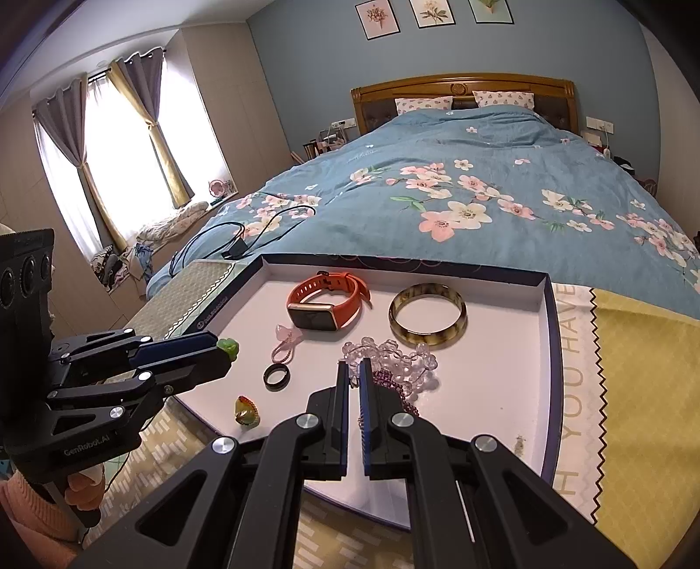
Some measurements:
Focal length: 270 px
**Question:** Any idea how wide the orange smartwatch at (307, 314) is (centimetres)?
**Answer:** About 6.8cm.

